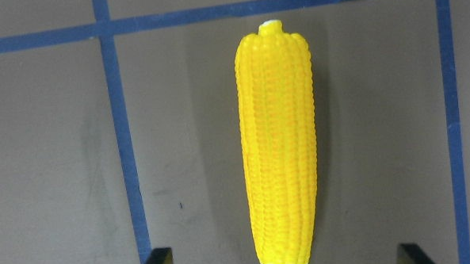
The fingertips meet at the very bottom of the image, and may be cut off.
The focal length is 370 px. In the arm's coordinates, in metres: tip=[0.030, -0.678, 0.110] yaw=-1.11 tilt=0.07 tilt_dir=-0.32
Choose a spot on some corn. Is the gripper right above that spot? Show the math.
Corn: at (277, 160)
Where the gripper would land: (270, 209)
Error right in the picture ≈ 0.005 m
Error up in the picture ≈ 0.031 m
Picture right, in the arm's axes = (cos(yaw), sin(yaw)) = (cos(-1.11), sin(-1.11)) = (0.445, -0.896)
Picture up, in the arm's axes = (-sin(yaw), cos(yaw)) = (0.896, 0.445)
Move = error right × picture right + error up × picture up = 0.005 × (0.445, -0.896) + 0.031 × (0.896, 0.445) = (0.030, 0.009) m
Goal = tip + move = (0.030, -0.678) + (0.030, 0.009) = (0.060, -0.669) m
Length of the move = √(0.030² + 0.009²) = 0.031 m
Lined up (within 0.02 m)? 0.031 ≥ 0.02, so no
